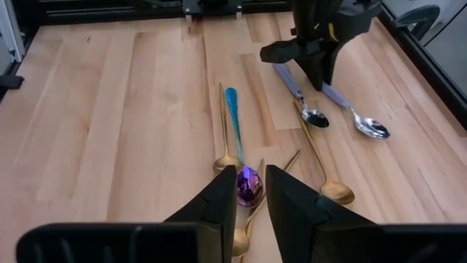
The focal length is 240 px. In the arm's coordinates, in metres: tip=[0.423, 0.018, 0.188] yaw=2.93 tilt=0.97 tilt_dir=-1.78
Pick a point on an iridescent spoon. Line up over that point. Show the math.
Iridescent spoon: pixel (249, 182)
Where the gripper would land: (240, 244)
Error right in the picture: about 0.012 m
Error up in the picture: about 0.070 m
Picture right, in the arm's axes = (cos(yaw), sin(yaw)) = (cos(2.93), sin(2.93)) = (-0.978, 0.210)
Picture up, in the arm's axes = (-sin(yaw), cos(yaw)) = (-0.210, -0.978)
Move = error right * picture right + error up * picture up = 0.012 * (-0.978, 0.210) + 0.070 * (-0.210, -0.978) = (-0.026, -0.066) m
Target = tip + move = (0.423, 0.018) + (-0.026, -0.066) = (0.397, -0.048) m
Length of the move = sqrt((-0.026)^2 + (-0.066)^2) = 0.071 m
Lined up already (within 0.02 m)? 0.071 >= 0.02, so no
